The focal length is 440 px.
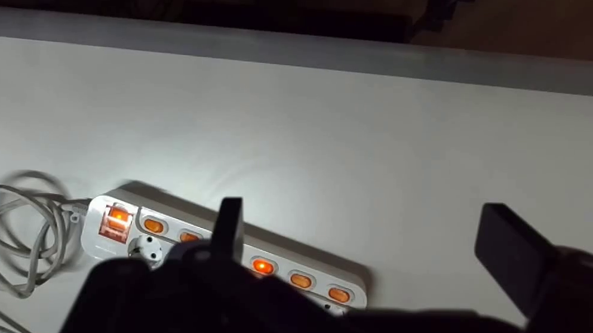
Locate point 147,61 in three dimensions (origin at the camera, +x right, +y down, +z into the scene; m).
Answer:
(-0.164, -0.116, 0.477)

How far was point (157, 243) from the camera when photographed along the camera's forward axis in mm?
466

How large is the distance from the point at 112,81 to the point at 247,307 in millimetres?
458

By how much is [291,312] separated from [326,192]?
1.291 ft

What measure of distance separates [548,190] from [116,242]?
45.8 cm

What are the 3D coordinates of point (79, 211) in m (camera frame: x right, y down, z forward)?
(-0.248, 0.051, 0.491)

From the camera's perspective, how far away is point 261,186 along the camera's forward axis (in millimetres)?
484

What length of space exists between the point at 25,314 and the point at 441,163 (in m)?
0.53

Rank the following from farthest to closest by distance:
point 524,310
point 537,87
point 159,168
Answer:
1. point 159,168
2. point 537,87
3. point 524,310

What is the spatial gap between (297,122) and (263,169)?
0.209ft

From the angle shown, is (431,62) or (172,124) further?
(172,124)

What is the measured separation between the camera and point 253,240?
0.48 m

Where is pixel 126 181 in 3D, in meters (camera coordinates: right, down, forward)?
(-0.196, 0.018, 0.499)

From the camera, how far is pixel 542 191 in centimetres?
45.9

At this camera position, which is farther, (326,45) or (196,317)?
(326,45)

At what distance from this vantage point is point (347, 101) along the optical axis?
46.4 cm

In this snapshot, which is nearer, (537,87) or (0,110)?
(537,87)

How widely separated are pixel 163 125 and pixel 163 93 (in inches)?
1.40

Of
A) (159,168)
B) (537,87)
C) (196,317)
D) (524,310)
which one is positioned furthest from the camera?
(159,168)

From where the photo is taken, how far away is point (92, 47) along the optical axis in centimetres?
48.0

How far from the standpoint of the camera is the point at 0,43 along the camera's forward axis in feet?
1.60

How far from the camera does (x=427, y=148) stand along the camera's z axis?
46.3 cm

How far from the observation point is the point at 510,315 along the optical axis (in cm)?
47.9
